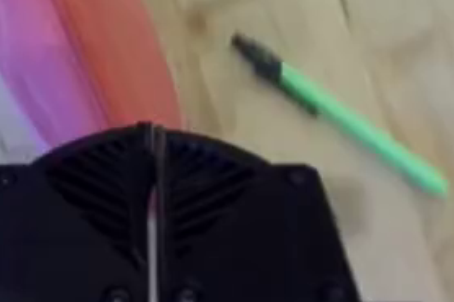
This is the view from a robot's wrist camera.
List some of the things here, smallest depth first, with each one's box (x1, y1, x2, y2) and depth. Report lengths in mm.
- green marker pen: [232, 34, 449, 198], 336 mm
- black object: [232, 34, 283, 87], 336 mm

